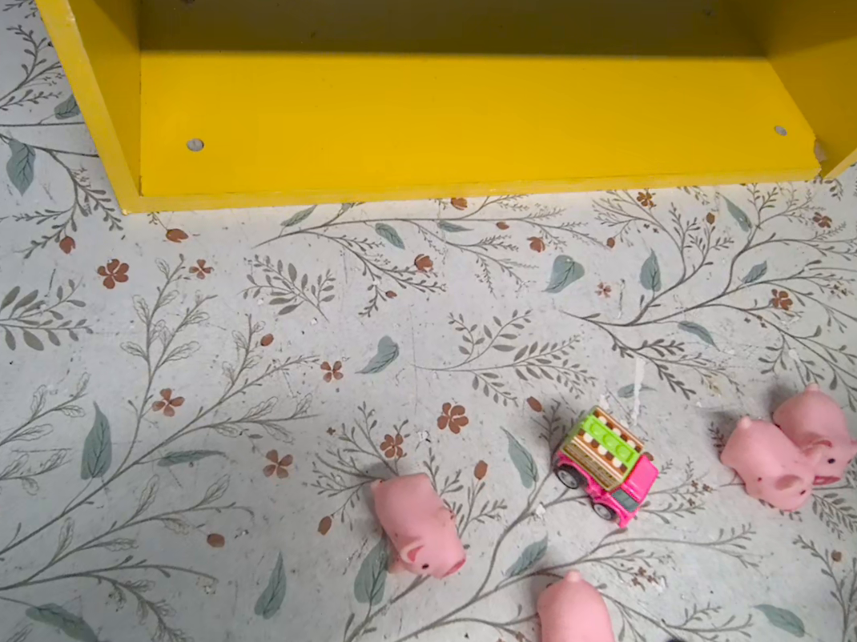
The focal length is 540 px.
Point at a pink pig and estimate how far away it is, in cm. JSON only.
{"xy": [414, 516], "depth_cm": 23.4}
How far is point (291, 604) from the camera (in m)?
0.24
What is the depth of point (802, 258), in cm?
37.4
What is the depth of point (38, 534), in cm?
23.6
